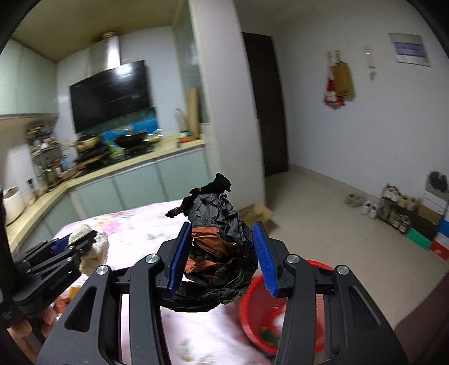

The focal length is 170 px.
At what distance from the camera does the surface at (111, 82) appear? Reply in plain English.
Its depth is about 116.5 cm.
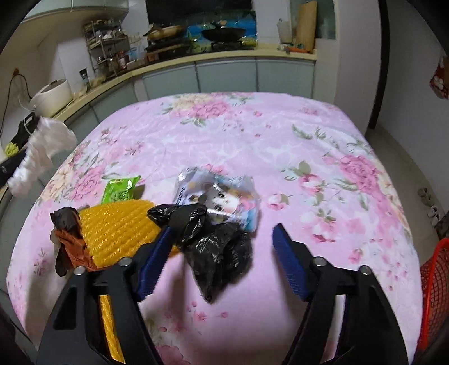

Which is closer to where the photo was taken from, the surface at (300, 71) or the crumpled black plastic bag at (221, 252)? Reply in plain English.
The crumpled black plastic bag at (221, 252), by the look of it.
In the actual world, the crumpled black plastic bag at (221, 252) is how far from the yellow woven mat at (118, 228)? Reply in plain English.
8.2 cm or so.
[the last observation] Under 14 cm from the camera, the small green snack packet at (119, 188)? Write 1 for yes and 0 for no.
0
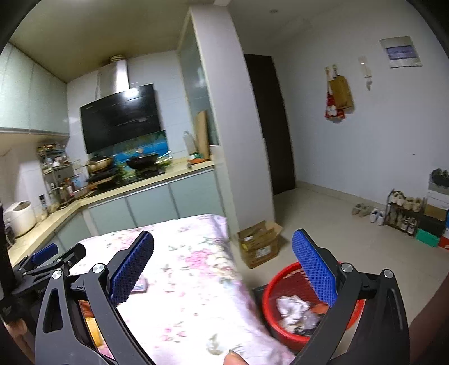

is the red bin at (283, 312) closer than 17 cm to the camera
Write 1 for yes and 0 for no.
0
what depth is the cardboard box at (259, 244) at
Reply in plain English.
Somewhere near 115.0 cm.
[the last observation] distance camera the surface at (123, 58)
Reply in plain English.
Roughly 126.5 cm.
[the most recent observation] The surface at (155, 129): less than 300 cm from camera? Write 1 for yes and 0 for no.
1
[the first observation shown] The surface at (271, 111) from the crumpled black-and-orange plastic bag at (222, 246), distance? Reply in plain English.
230.5 cm or so.
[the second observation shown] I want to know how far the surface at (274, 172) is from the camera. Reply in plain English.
Roughly 19.4 cm from the viewpoint.
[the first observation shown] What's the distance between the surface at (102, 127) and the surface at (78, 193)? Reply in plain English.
My estimate is 75.2 cm.
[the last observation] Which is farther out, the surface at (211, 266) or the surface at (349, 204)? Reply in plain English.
My answer is the surface at (349, 204).
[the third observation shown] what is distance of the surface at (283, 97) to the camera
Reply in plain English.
Estimated at 214.0 cm.
